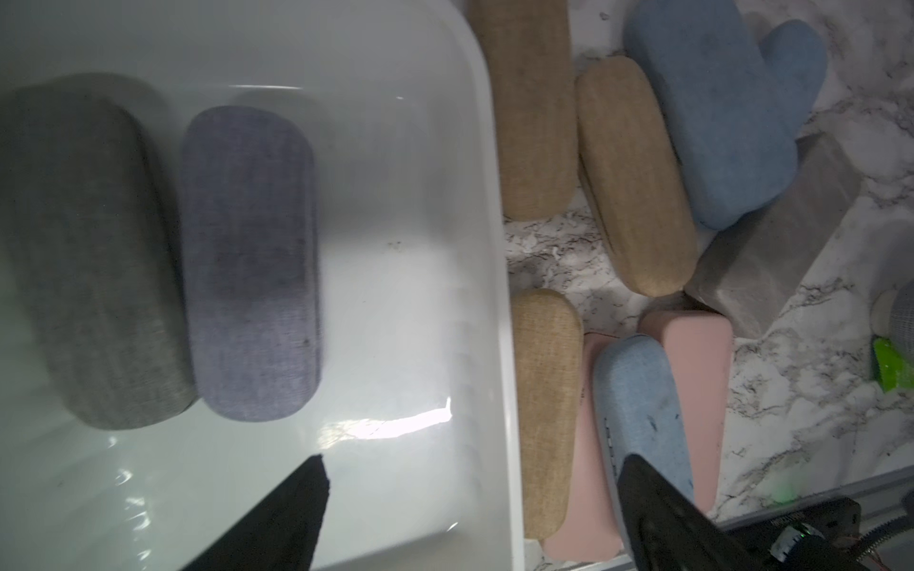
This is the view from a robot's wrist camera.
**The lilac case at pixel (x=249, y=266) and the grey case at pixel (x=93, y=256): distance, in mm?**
65 millimeters

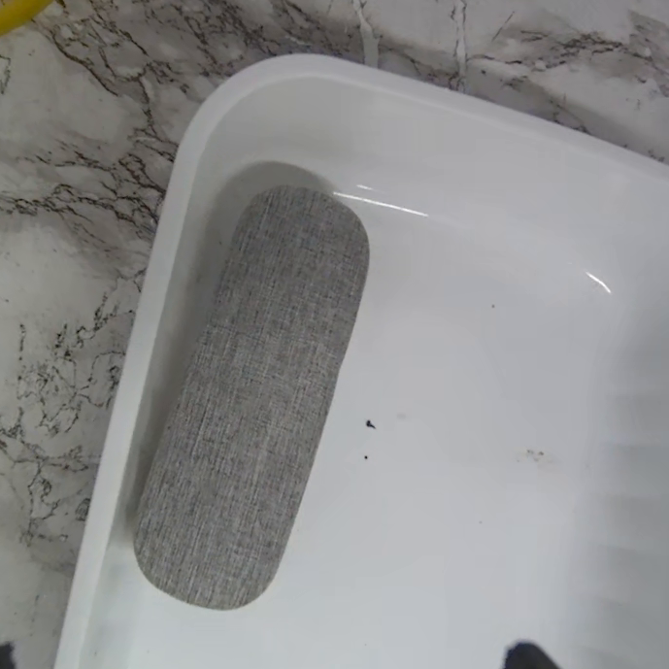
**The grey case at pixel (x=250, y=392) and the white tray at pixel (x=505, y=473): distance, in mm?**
135 millimeters

